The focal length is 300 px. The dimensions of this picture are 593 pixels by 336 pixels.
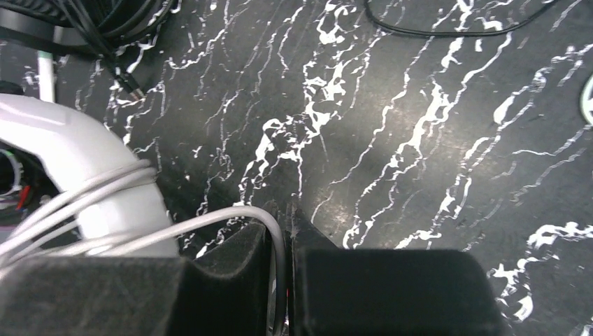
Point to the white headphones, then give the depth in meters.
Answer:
[70,147], 0.127 meters

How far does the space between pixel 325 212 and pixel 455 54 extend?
0.661ft

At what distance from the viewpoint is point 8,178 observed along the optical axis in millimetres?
403

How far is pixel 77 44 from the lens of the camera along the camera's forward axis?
12.68 inches

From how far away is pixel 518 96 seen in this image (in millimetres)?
277

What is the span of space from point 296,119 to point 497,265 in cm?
25.2

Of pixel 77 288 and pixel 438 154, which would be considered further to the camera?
pixel 438 154

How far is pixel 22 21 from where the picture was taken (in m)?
0.300

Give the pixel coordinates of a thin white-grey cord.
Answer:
[210,218]

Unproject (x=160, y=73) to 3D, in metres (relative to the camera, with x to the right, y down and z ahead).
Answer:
(-0.164, -0.116, 0.361)

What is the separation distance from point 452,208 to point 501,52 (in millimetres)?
153

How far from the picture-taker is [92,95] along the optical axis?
0.388 meters

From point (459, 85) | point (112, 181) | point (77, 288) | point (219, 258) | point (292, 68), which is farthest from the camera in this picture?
point (292, 68)

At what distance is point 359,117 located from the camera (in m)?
0.313

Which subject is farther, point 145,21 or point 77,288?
point 145,21

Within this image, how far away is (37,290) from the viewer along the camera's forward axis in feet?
0.102

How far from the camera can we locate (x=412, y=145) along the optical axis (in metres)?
0.304

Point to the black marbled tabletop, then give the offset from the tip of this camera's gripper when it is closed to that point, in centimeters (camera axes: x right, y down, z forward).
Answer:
(420, 140), offset (13.1, -4.8, 15.2)

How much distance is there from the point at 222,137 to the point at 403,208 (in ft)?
0.705

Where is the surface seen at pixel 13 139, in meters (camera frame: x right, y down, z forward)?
(-0.118, -0.013, 0.125)
